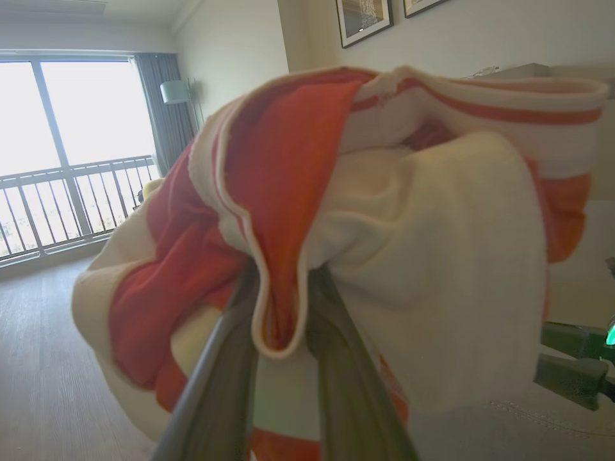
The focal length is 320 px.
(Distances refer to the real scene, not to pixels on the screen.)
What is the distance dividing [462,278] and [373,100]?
0.046 m

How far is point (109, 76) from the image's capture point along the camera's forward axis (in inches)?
118.54

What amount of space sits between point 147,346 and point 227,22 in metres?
3.072

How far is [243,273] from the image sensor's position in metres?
0.072

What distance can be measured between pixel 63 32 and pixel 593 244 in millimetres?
3780

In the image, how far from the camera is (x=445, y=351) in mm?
75

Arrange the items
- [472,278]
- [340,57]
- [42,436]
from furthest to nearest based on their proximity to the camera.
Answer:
1. [340,57]
2. [42,436]
3. [472,278]

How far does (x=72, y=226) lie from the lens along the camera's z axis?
292.4 centimetres

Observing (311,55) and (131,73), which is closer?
(311,55)

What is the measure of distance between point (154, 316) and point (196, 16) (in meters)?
3.568

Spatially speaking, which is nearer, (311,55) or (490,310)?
(490,310)

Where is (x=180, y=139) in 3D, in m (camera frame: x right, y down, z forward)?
(-1.373, -0.991, 3.326)

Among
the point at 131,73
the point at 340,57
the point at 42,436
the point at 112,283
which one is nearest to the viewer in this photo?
the point at 112,283

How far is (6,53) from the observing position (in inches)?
93.96

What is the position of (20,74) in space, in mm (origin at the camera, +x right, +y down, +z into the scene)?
(-2542, -1385, 2543)

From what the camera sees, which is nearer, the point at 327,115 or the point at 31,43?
the point at 327,115

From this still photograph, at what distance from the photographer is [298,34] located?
7.189 feet

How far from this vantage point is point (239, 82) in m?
2.598

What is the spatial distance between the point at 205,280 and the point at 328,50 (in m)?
2.476

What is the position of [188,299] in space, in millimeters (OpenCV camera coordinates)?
(-32, 19, 84)

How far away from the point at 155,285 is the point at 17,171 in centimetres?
360.4

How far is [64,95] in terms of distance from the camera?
109.68 inches

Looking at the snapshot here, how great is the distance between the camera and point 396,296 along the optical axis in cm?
7.4
